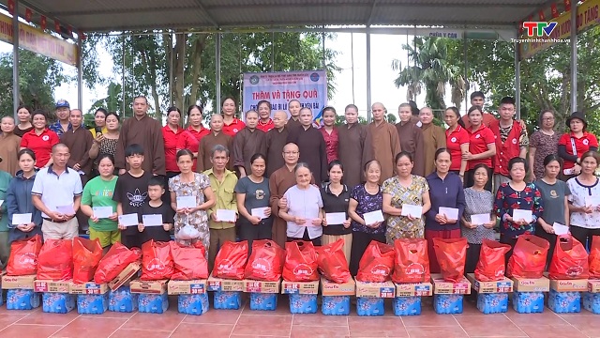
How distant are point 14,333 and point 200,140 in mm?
2618

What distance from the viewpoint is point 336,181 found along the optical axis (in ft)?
14.5

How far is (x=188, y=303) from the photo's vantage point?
4.03 meters

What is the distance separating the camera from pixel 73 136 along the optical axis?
216 inches

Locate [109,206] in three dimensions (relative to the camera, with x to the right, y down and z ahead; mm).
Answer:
(-1805, 350, 4438)

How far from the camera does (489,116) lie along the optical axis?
6.06m

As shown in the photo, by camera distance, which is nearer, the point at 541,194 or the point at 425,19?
the point at 541,194

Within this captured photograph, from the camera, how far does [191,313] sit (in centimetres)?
402

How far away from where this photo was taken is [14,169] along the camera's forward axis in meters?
5.42

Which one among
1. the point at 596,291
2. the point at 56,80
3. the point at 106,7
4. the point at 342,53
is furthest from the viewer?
the point at 56,80

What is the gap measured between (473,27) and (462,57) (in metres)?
1.33

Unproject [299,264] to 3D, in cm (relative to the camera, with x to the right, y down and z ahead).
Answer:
(0, 81, 401)

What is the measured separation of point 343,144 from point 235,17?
162 inches

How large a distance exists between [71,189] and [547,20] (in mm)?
7355

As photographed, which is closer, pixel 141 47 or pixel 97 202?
pixel 97 202

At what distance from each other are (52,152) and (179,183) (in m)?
1.32

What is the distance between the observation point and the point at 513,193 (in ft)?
14.2

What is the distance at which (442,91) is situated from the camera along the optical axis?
44.0ft

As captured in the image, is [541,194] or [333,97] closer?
[541,194]

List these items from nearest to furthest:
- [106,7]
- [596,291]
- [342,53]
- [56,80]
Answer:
[596,291] < [106,7] < [342,53] < [56,80]

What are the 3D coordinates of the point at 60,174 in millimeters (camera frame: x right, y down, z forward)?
(-2348, 51, 4598)

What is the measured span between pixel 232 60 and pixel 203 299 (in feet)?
21.1

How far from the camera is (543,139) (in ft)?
17.9
